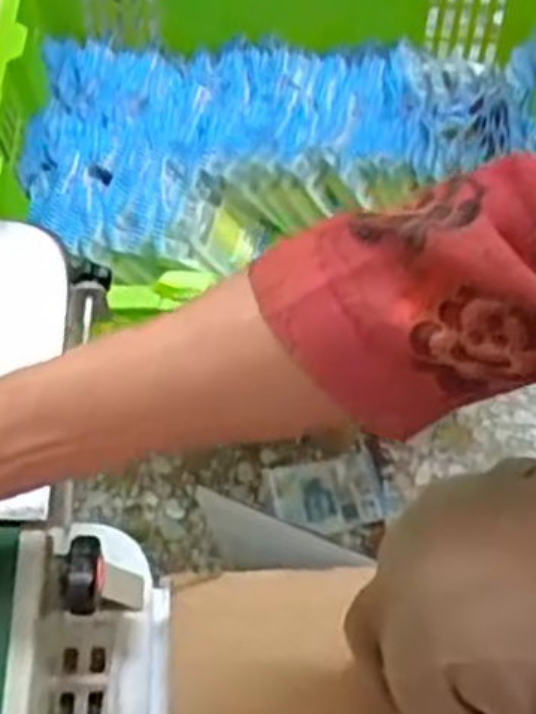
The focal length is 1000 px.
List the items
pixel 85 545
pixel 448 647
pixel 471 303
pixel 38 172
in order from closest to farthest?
pixel 471 303 → pixel 448 647 → pixel 85 545 → pixel 38 172

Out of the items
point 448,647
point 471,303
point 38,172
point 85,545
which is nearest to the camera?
point 471,303

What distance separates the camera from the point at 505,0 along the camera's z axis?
84.9 centimetres

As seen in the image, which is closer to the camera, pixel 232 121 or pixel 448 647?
pixel 448 647

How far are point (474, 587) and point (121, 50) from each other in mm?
643

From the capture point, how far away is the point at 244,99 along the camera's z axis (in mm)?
831

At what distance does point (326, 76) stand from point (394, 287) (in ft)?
1.77

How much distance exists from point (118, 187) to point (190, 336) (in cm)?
44.4

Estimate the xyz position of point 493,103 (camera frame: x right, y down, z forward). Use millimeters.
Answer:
(188, -212, 823)

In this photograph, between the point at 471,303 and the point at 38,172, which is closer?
the point at 471,303

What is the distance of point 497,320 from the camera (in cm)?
35.8

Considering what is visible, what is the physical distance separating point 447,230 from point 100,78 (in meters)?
0.57

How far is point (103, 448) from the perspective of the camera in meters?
0.39

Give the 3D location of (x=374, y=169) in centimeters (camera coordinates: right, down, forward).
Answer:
(8.6, -15.3, 80.4)

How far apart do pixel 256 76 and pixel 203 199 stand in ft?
0.41

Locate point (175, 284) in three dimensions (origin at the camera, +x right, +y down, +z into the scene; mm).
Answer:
(-60, -48, 649)

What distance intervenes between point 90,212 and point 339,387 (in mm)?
439

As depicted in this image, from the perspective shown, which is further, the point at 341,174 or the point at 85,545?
the point at 341,174

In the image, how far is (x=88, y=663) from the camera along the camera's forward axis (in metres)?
0.58

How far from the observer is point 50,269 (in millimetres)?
528

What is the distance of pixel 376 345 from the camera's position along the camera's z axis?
36.9 cm

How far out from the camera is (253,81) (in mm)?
849

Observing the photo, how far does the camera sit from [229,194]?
0.83m
